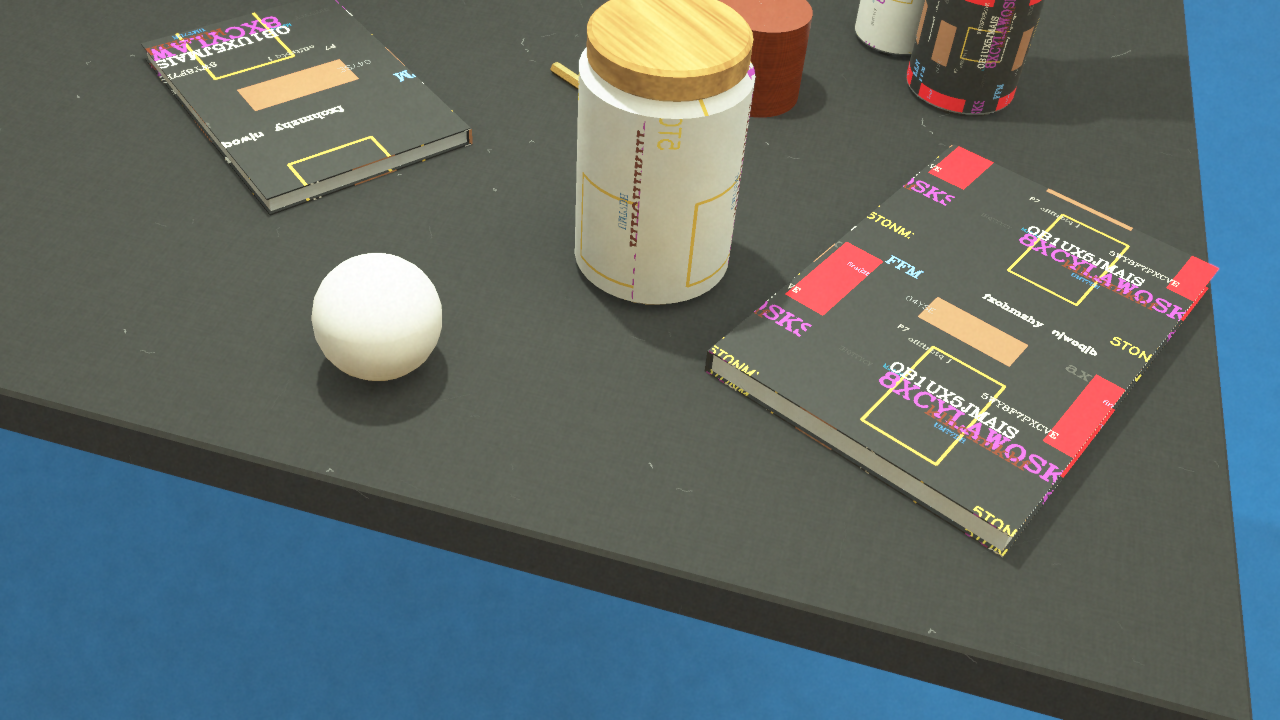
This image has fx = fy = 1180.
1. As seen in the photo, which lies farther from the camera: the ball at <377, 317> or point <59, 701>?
Point <59, 701>.
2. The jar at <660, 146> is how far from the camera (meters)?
0.505 meters.
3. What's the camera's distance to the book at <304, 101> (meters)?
0.665 meters.
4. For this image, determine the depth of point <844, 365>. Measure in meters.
0.536 meters.
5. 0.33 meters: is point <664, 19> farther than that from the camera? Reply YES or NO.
YES.
